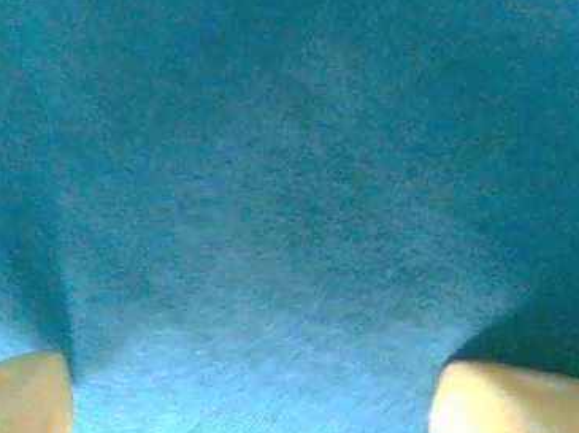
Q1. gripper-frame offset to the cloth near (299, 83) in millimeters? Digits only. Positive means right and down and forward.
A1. (4, -46, 4)

